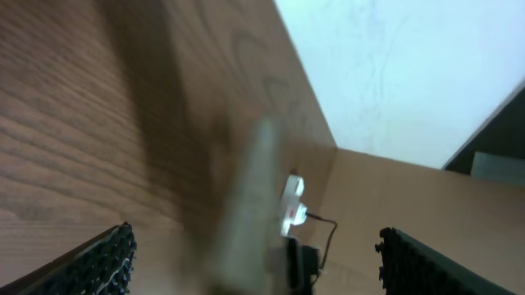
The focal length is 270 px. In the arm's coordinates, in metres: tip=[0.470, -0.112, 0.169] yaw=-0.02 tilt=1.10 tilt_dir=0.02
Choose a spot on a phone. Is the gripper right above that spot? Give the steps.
Phone: pixel (249, 204)
Spot straight below the gripper: (14, 146)
Error right in the image ≈ 0.288 m
Error up in the image ≈ -0.226 m
Image right, in the arm's axes = (cos(yaw), sin(yaw)) = (cos(-0.02), sin(-0.02)) = (1.000, -0.020)
Image up, in the arm's axes = (-sin(yaw), cos(yaw)) = (0.020, 1.000)
Move = error right · image right + error up · image up = 0.288 · (1.000, -0.020) + (-0.226) · (0.020, 1.000) = (0.283, -0.232) m
Target = tip + move = (0.470, -0.112) + (0.283, -0.232) = (0.753, -0.344) m
Distance to move = √(0.283² + (-0.232)²) = 0.366 m
Lined up (within 0.02 m)? 0.366 ≥ 0.02, so no
